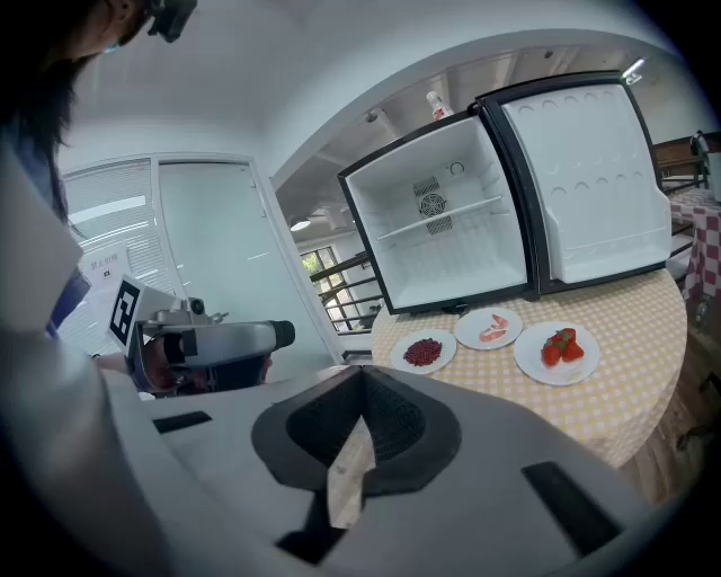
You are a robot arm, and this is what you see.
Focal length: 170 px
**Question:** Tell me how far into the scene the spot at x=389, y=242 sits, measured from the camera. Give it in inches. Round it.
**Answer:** It's roughly 23 inches from the lens.

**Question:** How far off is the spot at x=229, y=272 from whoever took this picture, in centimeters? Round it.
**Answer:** I'd estimate 116 centimeters.

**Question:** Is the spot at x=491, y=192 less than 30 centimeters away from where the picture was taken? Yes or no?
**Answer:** No

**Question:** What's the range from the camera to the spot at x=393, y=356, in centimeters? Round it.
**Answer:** About 40 centimeters from the camera.

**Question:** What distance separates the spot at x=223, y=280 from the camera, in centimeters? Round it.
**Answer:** About 111 centimeters.

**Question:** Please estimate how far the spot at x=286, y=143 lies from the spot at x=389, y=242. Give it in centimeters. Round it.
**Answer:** It comes to 165 centimeters.

